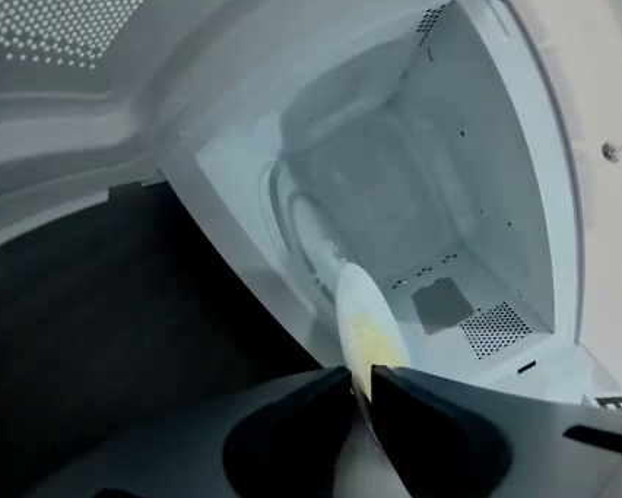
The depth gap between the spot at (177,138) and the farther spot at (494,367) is 2.8 cm.
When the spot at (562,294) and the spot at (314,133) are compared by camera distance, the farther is the spot at (314,133).
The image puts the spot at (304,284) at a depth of 17.9 cm.
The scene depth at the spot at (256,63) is 10.5 cm.
